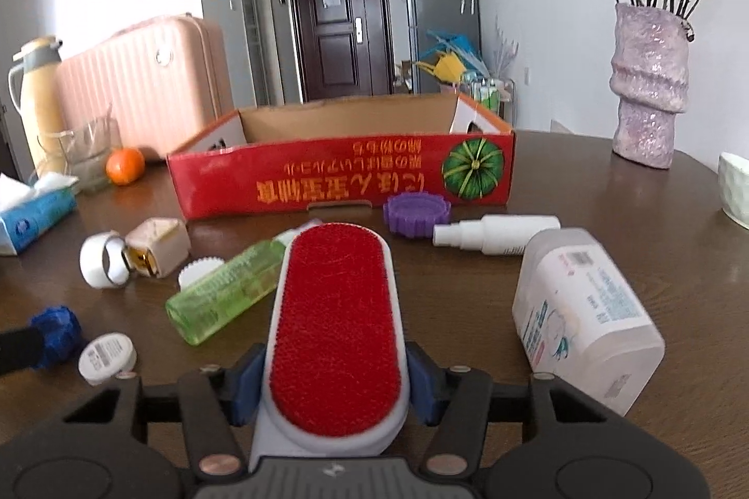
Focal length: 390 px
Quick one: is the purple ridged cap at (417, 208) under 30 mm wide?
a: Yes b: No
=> b
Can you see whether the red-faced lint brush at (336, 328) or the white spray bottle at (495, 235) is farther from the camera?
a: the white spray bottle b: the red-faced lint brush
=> a
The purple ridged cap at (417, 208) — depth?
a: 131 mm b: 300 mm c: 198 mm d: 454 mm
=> b
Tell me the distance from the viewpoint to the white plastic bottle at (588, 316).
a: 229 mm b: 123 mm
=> b
